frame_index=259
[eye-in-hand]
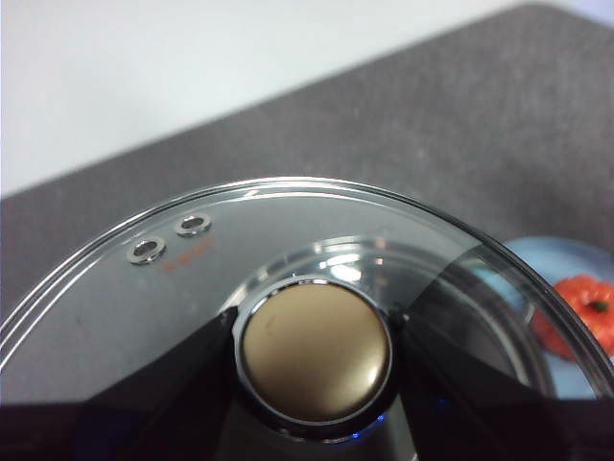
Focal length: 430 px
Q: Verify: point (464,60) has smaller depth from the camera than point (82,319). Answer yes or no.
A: no
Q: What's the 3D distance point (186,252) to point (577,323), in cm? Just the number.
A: 15.2
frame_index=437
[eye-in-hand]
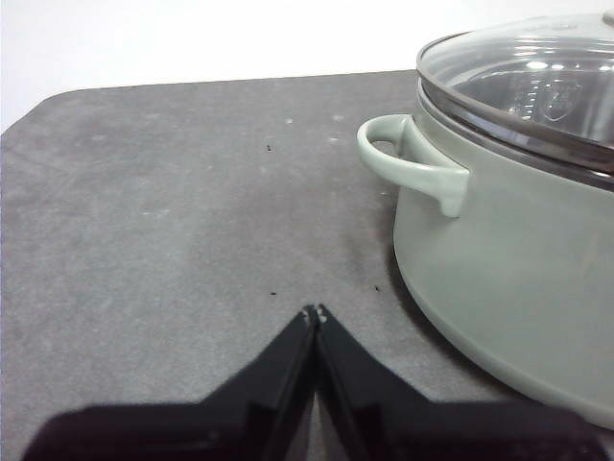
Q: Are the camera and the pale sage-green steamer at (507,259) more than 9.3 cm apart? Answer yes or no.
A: yes
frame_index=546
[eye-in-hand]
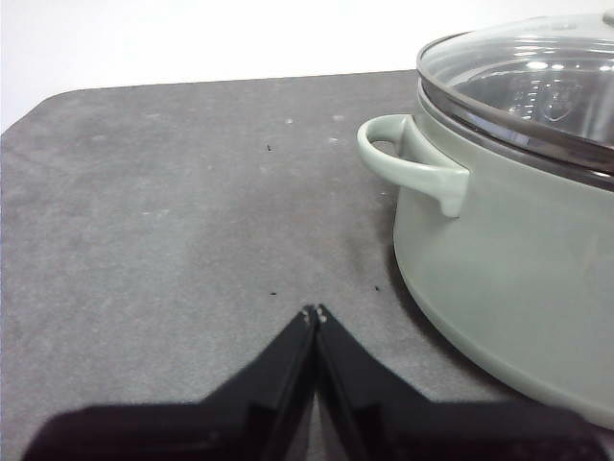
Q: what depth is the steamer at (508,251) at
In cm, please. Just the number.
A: 18.7
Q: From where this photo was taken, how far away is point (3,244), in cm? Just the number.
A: 36.9
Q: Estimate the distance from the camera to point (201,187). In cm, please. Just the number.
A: 43.7
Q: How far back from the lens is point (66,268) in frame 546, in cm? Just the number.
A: 34.0
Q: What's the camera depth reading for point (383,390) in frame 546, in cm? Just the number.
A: 8.2
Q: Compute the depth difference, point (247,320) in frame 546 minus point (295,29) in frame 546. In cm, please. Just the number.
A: -42.1
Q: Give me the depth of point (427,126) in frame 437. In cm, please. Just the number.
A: 21.6
